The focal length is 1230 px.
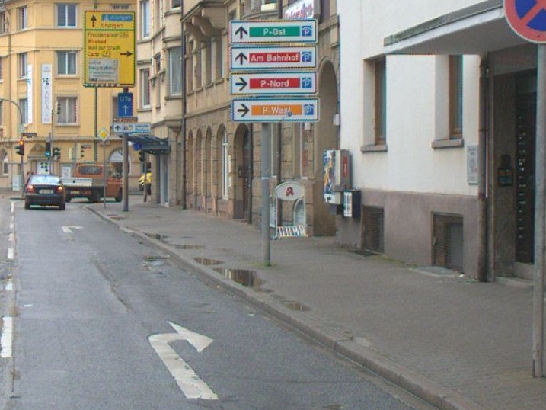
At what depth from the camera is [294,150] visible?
29792 mm

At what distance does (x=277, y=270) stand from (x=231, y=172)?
63.1ft

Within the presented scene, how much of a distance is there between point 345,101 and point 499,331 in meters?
13.6

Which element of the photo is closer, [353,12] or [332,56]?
[353,12]

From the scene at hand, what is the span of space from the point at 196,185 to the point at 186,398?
36996 mm

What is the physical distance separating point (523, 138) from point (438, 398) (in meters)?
8.42

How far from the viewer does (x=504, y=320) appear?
12.8 meters

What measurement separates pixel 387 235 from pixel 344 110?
3.77m

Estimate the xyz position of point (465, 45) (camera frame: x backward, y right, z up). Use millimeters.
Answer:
(-17050, 2594, 2063)

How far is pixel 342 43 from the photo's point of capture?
25.2m

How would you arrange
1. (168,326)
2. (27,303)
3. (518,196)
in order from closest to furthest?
1. (168,326)
2. (27,303)
3. (518,196)

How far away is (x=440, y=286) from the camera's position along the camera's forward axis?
1641 centimetres

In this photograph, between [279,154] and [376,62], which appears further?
[279,154]

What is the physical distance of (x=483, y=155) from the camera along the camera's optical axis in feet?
57.4

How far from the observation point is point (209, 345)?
1155 cm

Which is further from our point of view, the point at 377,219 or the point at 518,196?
the point at 377,219

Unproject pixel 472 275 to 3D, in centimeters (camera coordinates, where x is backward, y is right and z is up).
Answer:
(-1776, 278, -94)

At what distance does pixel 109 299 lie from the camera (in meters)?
15.4

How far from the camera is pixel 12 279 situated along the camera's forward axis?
17436 millimetres

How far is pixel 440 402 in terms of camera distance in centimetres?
922

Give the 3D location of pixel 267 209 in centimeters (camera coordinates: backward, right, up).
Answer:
(-3305, -15, -10)

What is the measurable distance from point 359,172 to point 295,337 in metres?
11.9

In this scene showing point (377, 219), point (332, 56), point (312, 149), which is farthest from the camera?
point (312, 149)
